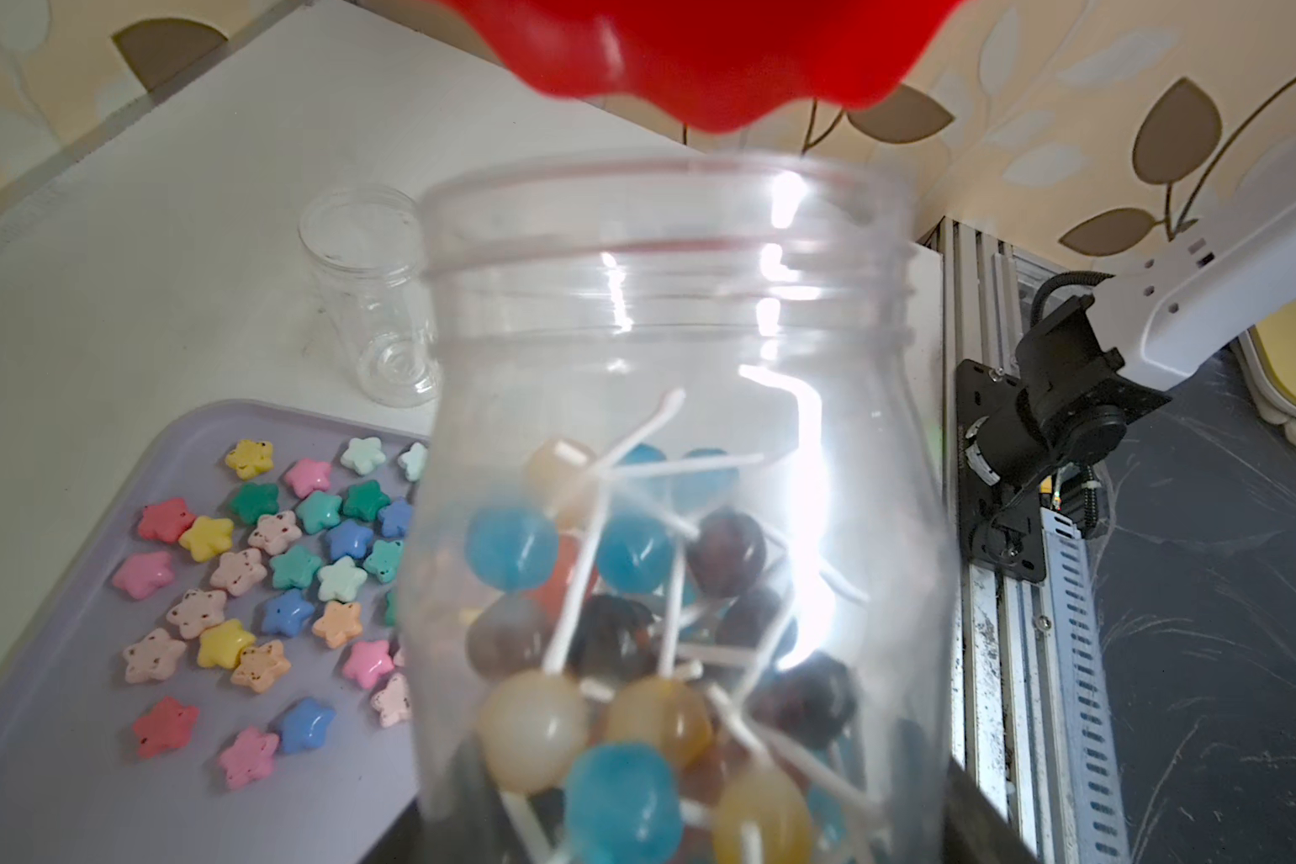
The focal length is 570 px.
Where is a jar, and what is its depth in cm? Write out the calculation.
Position in the image: (356, 229)
Endpoints: (352, 187), (385, 404)
Apparent size = sqrt((385 - 352)^2 + (404 - 187)^2) = 219 px
Real size: about 12.8 cm
Distance = focal length * real size / apparent size = 570 * 12.8 / 219 = 33.3 cm
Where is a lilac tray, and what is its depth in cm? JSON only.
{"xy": [70, 842], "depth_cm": 24.5}
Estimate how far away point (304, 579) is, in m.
0.31
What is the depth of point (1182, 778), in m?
0.40
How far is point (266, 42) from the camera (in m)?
0.52
